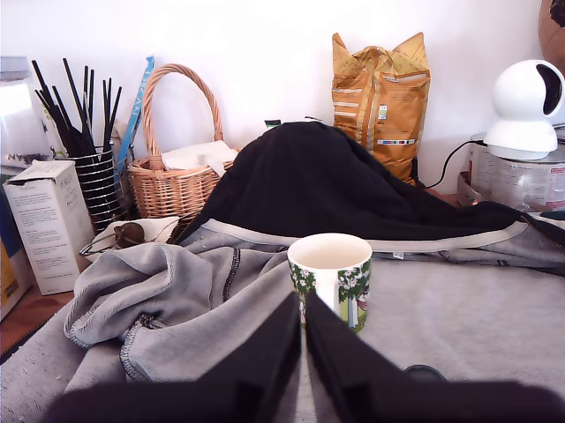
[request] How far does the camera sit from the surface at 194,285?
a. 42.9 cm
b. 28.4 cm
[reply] a
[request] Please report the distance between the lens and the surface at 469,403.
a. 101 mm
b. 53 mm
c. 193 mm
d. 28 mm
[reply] b
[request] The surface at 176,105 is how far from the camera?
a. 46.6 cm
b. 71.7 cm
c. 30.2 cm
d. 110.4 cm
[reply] b
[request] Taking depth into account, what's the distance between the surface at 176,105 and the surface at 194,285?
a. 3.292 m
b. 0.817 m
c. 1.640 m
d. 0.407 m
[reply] d
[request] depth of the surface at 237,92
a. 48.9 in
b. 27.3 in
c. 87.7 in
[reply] b
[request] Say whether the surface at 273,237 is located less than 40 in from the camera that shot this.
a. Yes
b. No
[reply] a
